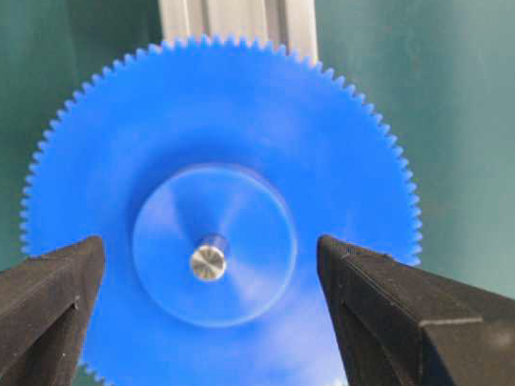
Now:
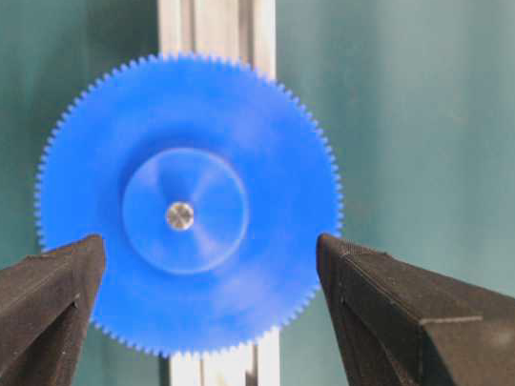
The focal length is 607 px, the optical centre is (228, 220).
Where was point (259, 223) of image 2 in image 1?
[312, 254]
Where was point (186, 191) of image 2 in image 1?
[214, 221]
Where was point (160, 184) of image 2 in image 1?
[180, 215]
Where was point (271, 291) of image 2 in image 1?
[332, 338]
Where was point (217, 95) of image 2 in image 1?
[246, 91]
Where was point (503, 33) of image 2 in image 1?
out of view
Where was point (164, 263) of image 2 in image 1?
[192, 316]
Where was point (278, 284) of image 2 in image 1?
hidden
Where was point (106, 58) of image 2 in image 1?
[97, 46]
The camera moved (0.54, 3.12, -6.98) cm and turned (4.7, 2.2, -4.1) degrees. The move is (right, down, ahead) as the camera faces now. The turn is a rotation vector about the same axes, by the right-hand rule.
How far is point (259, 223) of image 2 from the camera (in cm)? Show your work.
In image 1: (312, 254)
Lens distortion: small
Corrected for the turn = (312, 254) rotated by (-4.7, -2.2, 4.1) degrees = (285, 309)
Shift in y = 309 - 223 = 86 px
Pixels from centre = 309 - 220 = 89 px
Depth = (focal length * move down - pixels from centre * move ahead) / shift = (607 * 3.12 - 89 * (-6.98)) / 86 = (1893.84 - (-621.22)) / 86 = 2515.06 / 86 = 29.2 cm
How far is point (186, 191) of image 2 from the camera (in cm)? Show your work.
In image 1: (214, 221)
Lens distortion: small
Corrected for the turn = (214, 221) rotated by (-4.7, -2.2, 4.1) degrees = (189, 269)
Shift in y = 269 - 191 = 78 px
Pixels from centre = 269 - 220 = 49 px
Depth = (focal length * move down - pixels from centre * move ahead) / shift = (607 * 3.12 - 49 * (-6.98)) / 78 = (1893.84 - (-342.02)) / 78 = 2235.86 / 78 = 28.7 cm
